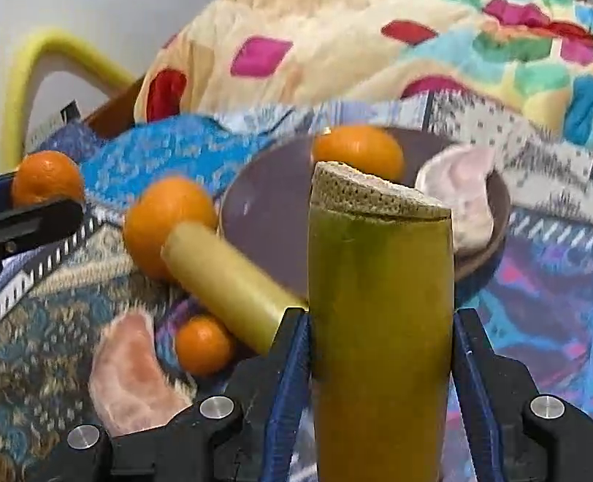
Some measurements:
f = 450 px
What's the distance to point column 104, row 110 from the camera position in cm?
75.9 centimeters
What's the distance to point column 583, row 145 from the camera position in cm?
44.8 centimeters
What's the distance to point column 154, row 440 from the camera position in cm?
8.0 centimeters
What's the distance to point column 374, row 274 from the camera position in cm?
9.9 centimeters
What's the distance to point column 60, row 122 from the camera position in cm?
130.6 centimeters
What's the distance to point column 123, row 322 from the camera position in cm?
25.7 centimeters
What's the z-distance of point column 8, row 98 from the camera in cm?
108.1 centimeters
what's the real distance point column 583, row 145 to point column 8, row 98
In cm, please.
138.5 centimeters
